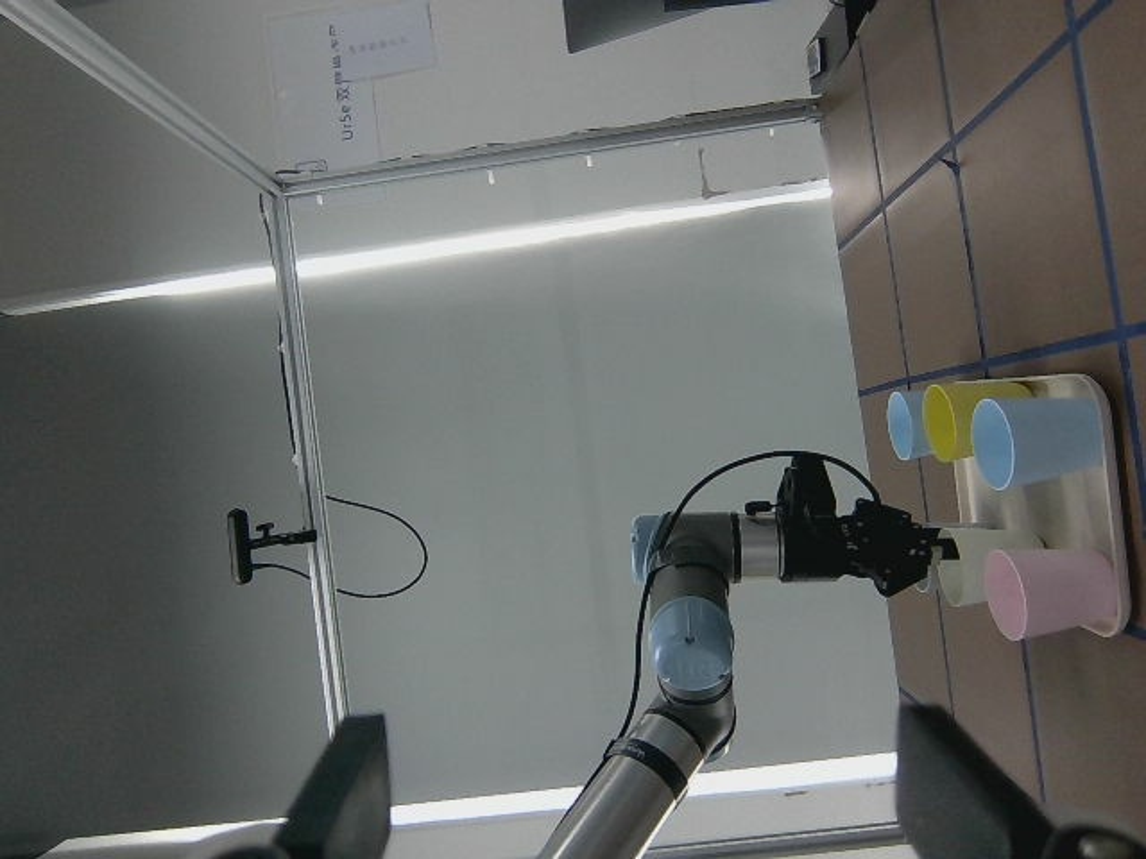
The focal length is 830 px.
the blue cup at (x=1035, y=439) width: 6.5 centimetres.
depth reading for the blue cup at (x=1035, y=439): 65.6 centimetres.
